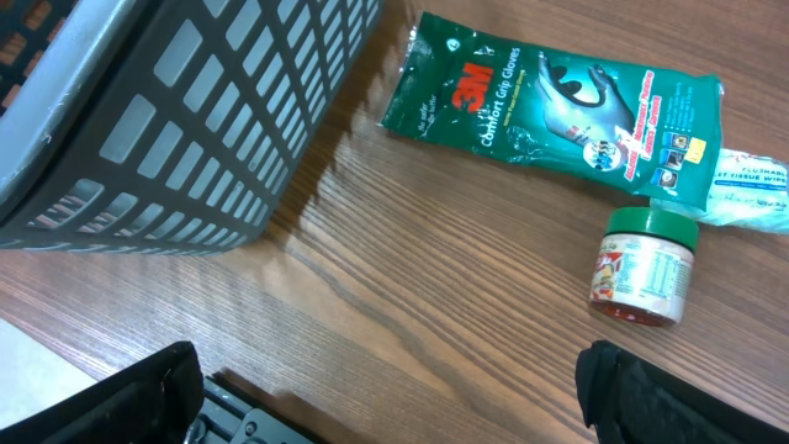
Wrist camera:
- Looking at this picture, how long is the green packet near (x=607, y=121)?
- about 0.294 m
